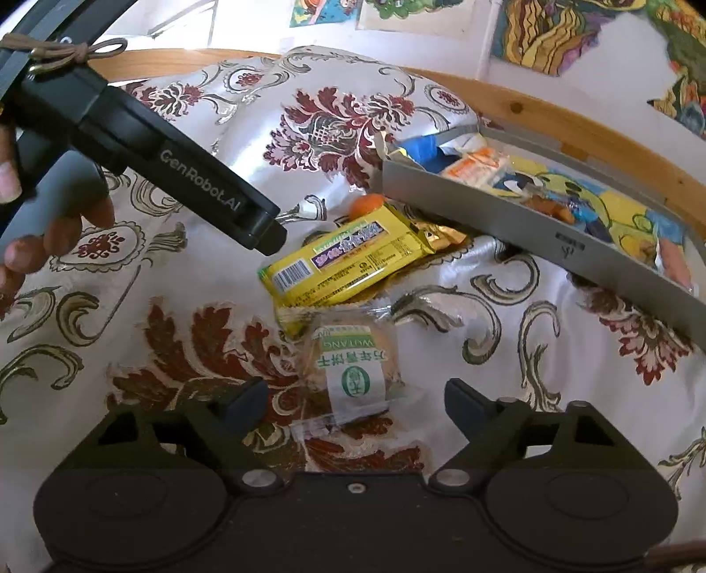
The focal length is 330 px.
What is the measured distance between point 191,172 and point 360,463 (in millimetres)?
131

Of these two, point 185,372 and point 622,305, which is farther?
point 622,305

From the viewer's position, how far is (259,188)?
27.4 cm

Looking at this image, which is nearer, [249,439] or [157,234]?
[249,439]

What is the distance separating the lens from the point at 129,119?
0.242 ft

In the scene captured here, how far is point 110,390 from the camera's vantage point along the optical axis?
0.115 meters

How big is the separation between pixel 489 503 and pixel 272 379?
0.458ft

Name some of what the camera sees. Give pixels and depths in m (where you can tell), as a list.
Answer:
- orange (367,204)
- biscuit (353,366): 0.151 m
- yellow pack (349,256): 0.210 m

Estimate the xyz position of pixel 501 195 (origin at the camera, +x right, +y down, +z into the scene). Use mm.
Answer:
(149, -112, 304)

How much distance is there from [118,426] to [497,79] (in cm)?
65.6

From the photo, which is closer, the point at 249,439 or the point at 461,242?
the point at 249,439

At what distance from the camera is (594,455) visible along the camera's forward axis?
51 mm

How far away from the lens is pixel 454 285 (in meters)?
0.204

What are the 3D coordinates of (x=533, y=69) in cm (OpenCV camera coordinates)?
(30.4, -40.4, 39.9)

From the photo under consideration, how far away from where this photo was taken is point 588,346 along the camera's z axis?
0.577 feet

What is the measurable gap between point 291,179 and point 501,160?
217 millimetres

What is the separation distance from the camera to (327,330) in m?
0.167

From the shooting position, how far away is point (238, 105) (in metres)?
0.328
